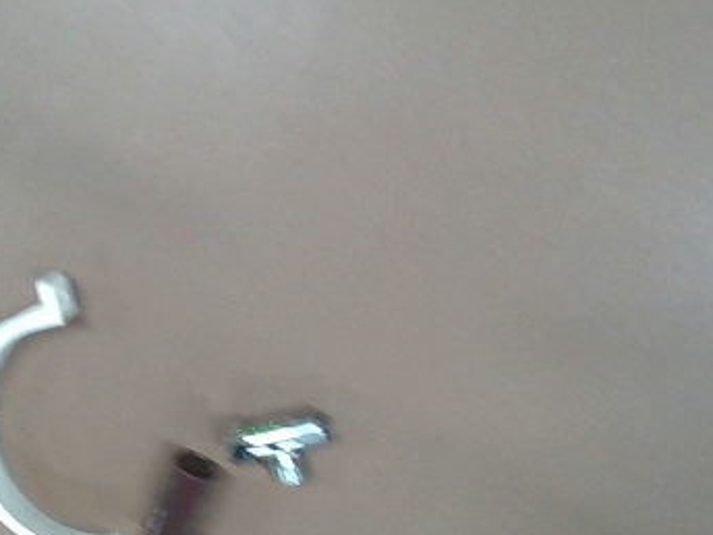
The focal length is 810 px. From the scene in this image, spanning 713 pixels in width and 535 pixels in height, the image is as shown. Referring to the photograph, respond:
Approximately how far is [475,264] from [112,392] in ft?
0.774

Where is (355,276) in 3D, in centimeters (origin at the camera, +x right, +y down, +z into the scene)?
(-0.2, 0.6, 46.4)

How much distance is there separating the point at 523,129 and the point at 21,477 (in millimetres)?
382

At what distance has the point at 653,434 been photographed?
0.456 metres

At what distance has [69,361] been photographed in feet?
1.619

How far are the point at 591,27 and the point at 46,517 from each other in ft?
1.451

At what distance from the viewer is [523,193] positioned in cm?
44.7

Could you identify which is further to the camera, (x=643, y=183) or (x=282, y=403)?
(x=282, y=403)

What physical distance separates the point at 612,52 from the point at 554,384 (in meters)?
0.178

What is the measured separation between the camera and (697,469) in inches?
17.93

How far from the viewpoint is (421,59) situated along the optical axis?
444mm

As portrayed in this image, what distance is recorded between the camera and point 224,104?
46.0cm

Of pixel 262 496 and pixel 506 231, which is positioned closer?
pixel 506 231

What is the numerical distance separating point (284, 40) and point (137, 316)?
0.186m

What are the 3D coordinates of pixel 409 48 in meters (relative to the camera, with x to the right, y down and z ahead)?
(0.027, -0.118, 0.444)

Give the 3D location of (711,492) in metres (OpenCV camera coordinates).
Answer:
(0.191, 0.122, 0.456)

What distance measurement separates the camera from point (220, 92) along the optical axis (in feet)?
1.508

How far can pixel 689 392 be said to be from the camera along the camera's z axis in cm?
45.1

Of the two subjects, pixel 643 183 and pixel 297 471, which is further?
pixel 297 471

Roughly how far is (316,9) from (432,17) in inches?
2.50

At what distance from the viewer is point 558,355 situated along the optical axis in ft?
1.496
